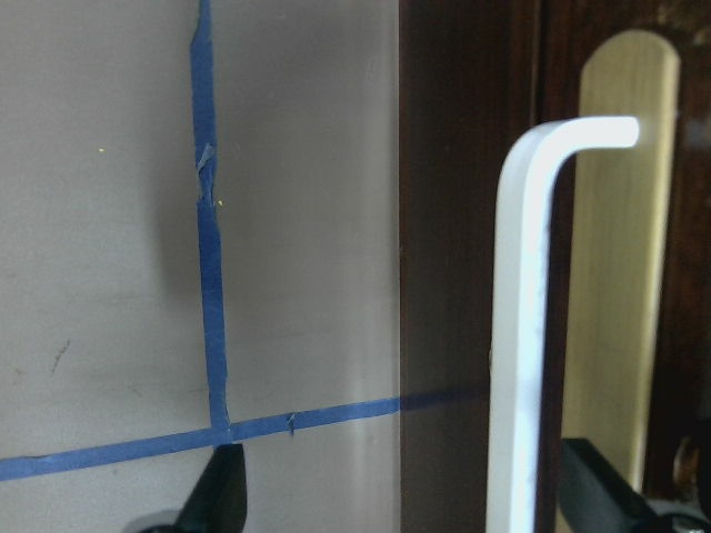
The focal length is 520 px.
Need to know the nearer one: point (511, 440) or point (193, 273).
a) point (193, 273)
b) point (511, 440)
=> b
Given 300 millimeters, is point (672, 143) nearer the camera than that?
a) No
b) Yes
=> b
checking depth order, point (163, 33) or the white handle at (522, 333) nearer the camera?
a) point (163, 33)
b) the white handle at (522, 333)
=> b
